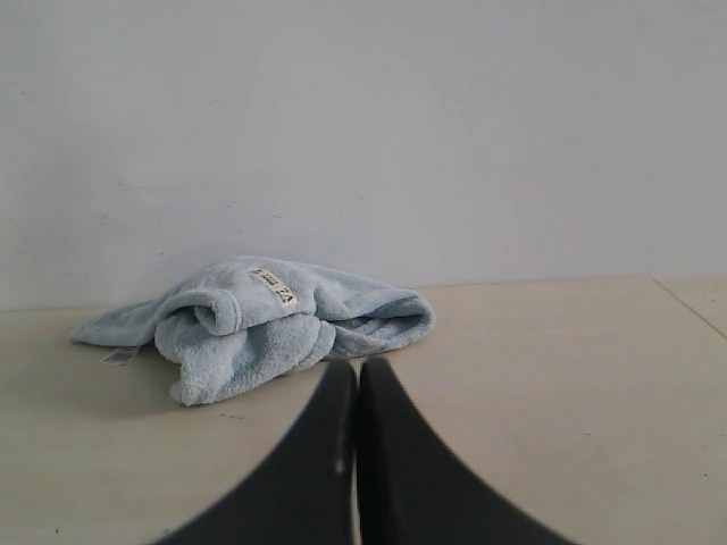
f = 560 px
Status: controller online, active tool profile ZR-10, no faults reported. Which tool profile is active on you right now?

Tool profile ZR-10

Which is closer: the towel seen at <256, 324>, pixel <557, 346>? Reply in plain English.

The nearer one is the towel seen at <256, 324>.

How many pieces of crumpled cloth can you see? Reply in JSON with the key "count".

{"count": 1}

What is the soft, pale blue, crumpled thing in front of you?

It looks like a fluffy towel with a small printed label on it.

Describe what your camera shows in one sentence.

A rumpled light blue cloth lies on a pale wooden surface against a plain whitish wall, with dark gripper fingers in the foreground.

closest to cam between pixel <82, 503> and pixel <657, 83>? Reply in plain English.

I'd say pixel <82, 503>.

